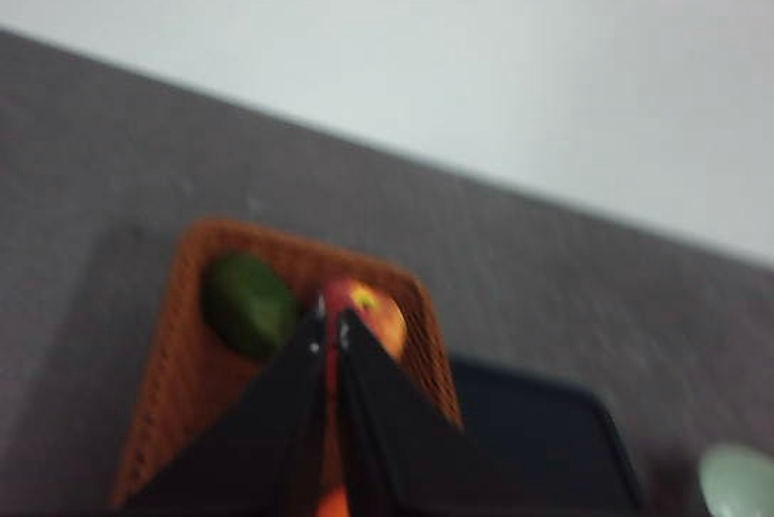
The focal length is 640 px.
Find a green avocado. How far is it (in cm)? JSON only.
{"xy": [251, 306], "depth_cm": 43.4}
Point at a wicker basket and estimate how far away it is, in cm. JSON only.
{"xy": [181, 399], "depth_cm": 38.3}
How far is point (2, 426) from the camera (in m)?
0.370
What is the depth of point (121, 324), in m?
0.457
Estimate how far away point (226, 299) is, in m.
0.439
